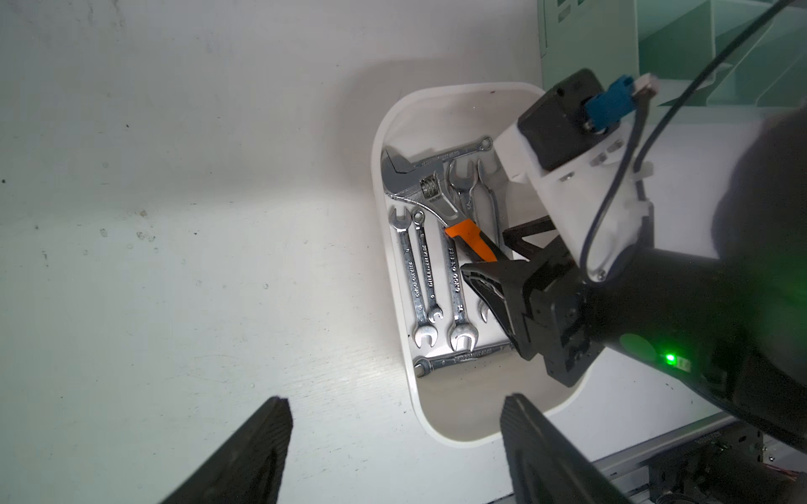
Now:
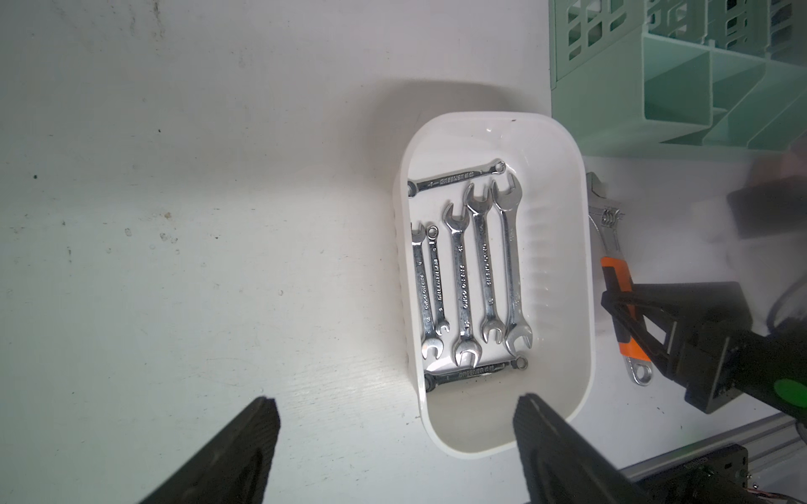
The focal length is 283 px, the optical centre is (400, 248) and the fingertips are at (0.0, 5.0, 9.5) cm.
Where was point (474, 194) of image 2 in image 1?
[457, 173]
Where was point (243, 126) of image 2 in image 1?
[214, 117]
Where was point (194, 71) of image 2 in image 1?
[159, 61]
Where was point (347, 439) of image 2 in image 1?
[344, 430]
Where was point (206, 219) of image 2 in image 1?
[183, 215]
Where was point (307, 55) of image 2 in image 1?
[276, 38]
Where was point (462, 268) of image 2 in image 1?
[451, 251]
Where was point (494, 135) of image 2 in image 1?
[477, 110]
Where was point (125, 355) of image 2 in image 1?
[112, 358]
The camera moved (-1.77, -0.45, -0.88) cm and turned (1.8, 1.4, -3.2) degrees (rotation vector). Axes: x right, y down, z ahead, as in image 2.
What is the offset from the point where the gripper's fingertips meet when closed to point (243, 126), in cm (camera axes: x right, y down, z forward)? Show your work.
Same point in image 1: (214, 117)
Lens distortion: small
With the camera's turn undone = (214, 117) rotated by (-1.8, -1.4, 3.2) degrees = (214, 115)
Shift in x = 214 - 243 = -29 px
Pixels from centre = 214 - 400 = -186 px
Depth = (focal length * move right - pixels from centre * move ahead) / shift = (283 * (-1.77) - (-186) * (-0.88)) / (-29) = (-500.91 - 163.68) / (-29) = -664.59 / (-29) = 22.9 cm
Right of the camera ≈ -12.7 cm
Down from the camera ≈ -9.3 cm
Offset = (right, down, depth) - fingertips = (-12.7, -9.3, 22.9) - (0.0, 5.0, 9.5) = (-12.7, -14.3, 13.4) cm
Between the fingers? no
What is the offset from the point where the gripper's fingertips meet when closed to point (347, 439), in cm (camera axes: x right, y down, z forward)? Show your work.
Same point in image 1: (344, 430)
Lens distortion: small
With the camera's turn undone = (344, 430) rotated by (-1.8, -1.4, 3.2) degrees = (325, 440)
Shift in x = 325 - 347 = -22 px
Pixels from centre = 325 - 400 = -75 px
Depth = (focal length * move right - pixels from centre * move ahead) / shift = (283 * (-1.77) - (-75) * (-0.88)) / (-22) = (-500.91 - 66) / (-22) = -566.91 / (-22) = 25.8 cm
Right of the camera ≈ -4.8 cm
Down from the camera ≈ 16.3 cm
Offset = (right, down, depth) - fingertips = (-4.8, 16.3, 25.8) - (0.0, 5.0, 9.5) = (-4.8, 11.3, 16.3) cm
Between the fingers? no
